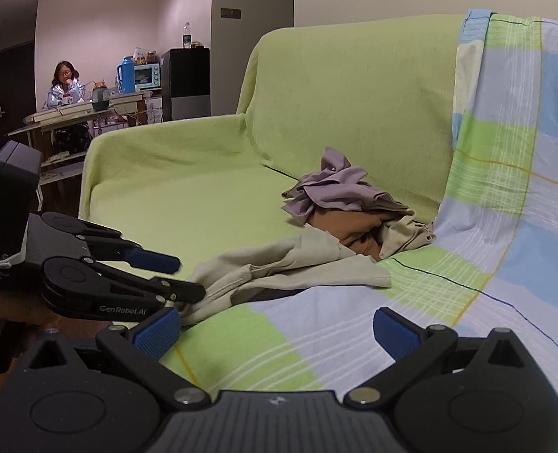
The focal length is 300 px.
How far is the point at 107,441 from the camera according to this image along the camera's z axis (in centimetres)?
3.6

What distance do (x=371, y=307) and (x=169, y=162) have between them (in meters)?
0.817

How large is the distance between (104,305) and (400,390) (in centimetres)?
17.0

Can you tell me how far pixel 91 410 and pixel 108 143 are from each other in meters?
0.937

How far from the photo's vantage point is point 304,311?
25.9cm

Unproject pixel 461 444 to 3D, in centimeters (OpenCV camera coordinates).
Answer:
(3.3, 3.8, 3.6)

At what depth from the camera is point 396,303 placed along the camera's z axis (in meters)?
0.270

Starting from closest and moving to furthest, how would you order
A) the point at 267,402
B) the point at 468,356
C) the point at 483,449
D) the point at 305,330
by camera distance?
the point at 483,449
the point at 267,402
the point at 468,356
the point at 305,330

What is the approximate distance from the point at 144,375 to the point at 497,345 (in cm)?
10.1

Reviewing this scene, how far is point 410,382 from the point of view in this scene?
59 millimetres

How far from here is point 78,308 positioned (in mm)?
147

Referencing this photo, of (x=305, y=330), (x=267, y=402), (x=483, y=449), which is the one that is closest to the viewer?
(x=483, y=449)

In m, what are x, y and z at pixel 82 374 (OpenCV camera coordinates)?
(-0.047, 0.034, 0.054)

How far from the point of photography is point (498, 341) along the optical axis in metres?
0.070

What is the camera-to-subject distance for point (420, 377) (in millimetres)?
63

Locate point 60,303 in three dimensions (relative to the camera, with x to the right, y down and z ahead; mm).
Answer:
(-131, 44, 140)

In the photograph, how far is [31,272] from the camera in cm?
13.9

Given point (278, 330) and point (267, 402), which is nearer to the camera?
point (267, 402)

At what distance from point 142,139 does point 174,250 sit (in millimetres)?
572

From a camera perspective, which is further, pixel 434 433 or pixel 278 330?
pixel 278 330

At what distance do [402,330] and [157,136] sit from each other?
0.932 m

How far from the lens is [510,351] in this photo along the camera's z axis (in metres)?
0.066
